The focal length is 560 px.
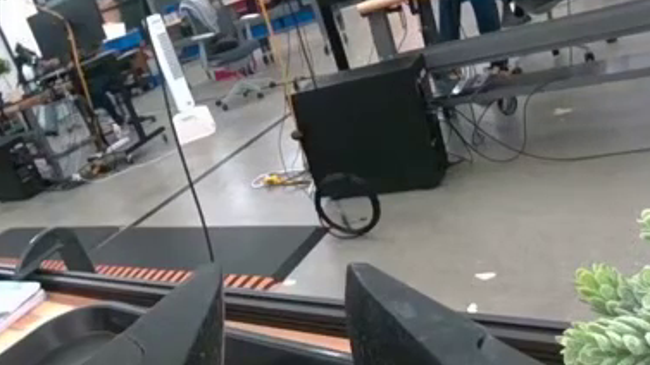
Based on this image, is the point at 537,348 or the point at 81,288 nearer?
the point at 537,348

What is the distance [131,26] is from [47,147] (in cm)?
138.0

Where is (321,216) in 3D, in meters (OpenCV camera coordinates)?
(-0.023, 0.138, 2.309)

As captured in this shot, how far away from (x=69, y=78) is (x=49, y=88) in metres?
0.19

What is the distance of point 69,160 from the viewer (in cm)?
432.5

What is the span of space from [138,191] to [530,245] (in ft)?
8.32

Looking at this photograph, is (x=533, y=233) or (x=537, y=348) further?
(x=533, y=233)

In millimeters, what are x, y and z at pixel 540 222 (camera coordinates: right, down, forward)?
(713, 137, 1995)

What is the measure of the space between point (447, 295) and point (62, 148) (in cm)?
368.3

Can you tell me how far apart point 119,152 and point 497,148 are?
298.8 centimetres

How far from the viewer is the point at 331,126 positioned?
2.35 metres

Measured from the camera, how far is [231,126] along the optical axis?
4.47 m

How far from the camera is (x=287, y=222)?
8.322 feet

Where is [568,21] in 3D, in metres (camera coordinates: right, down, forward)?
(0.870, -0.587, 2.168)

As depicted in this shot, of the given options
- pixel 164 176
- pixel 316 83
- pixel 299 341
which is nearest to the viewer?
pixel 299 341

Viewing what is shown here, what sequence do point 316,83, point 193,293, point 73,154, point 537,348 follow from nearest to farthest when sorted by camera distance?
1. point 193,293
2. point 537,348
3. point 316,83
4. point 73,154

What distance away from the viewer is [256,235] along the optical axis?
2509mm

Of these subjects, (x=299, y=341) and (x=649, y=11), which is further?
(x=649, y=11)

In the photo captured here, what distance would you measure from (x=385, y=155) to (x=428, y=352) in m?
2.32

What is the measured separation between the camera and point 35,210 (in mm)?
3810

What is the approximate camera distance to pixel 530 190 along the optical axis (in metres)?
2.23

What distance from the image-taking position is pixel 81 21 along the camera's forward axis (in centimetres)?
411.0

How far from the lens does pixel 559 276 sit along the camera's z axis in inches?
67.42
